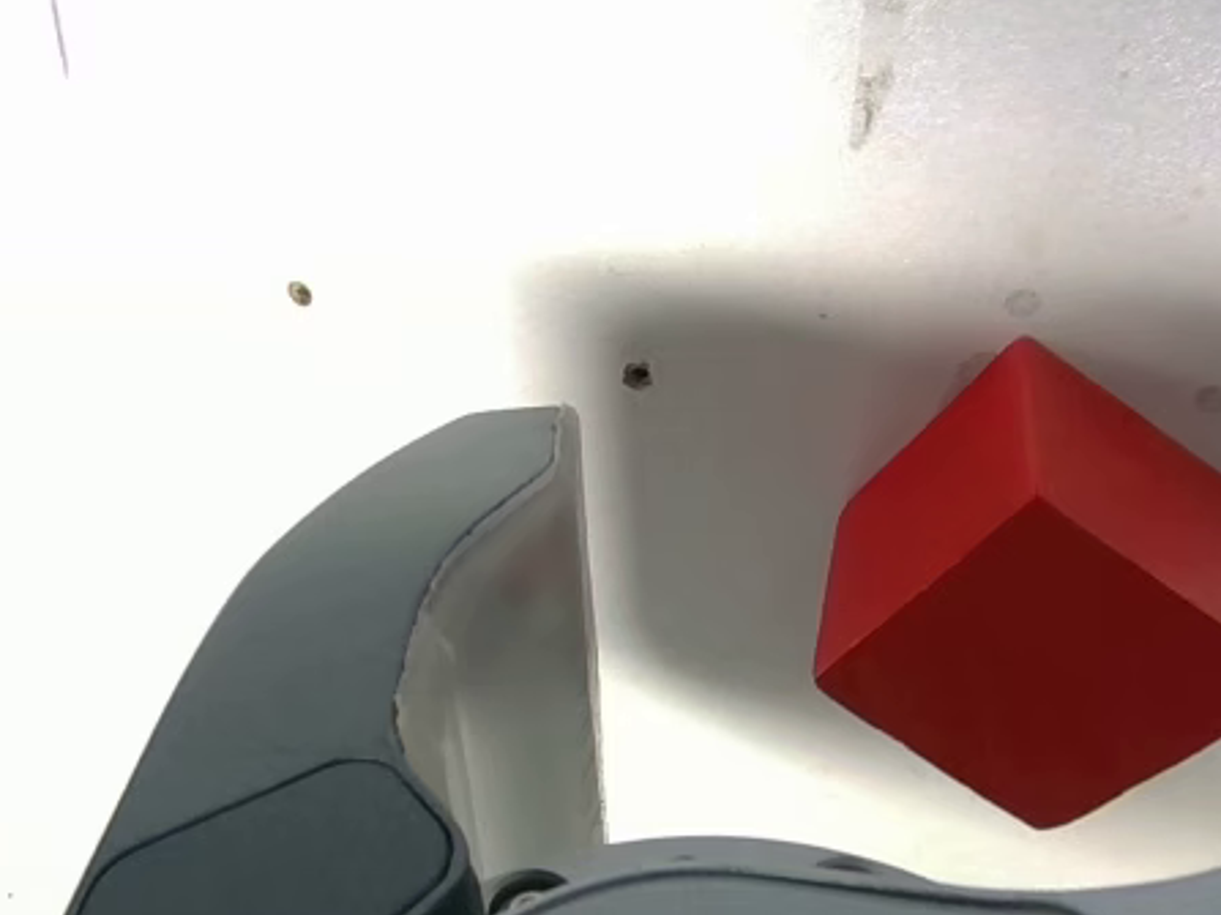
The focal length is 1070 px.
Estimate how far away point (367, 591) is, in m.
0.092
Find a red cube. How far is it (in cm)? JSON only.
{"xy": [1055, 583], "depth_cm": 11.8}
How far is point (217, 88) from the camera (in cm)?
16.0
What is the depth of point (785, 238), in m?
0.148
